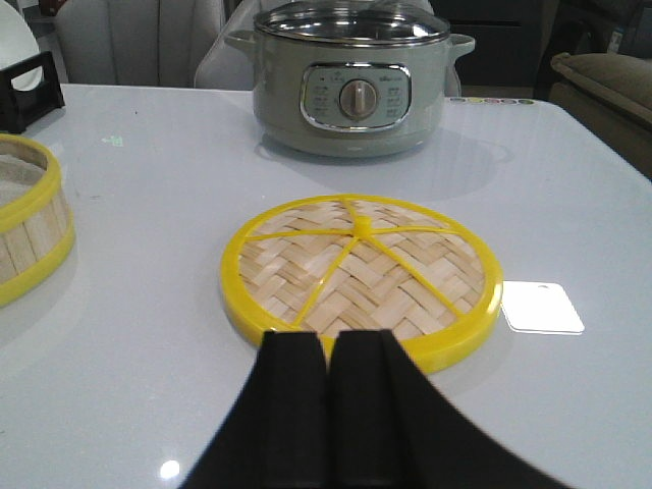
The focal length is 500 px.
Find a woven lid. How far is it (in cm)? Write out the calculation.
Pixel: (327, 265)
Opposite edges: (223, 254), (499, 300)
Span in the image = sqrt((499 - 223)^2 + (300 - 254)^2) = 280 px
True span ≈ 21.1 cm
Depth = focal length * true span / span in the image = 500 * 21.1 / 280 = 37.7 cm
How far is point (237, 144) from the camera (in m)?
0.65
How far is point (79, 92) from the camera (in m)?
0.82
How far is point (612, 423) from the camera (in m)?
0.30
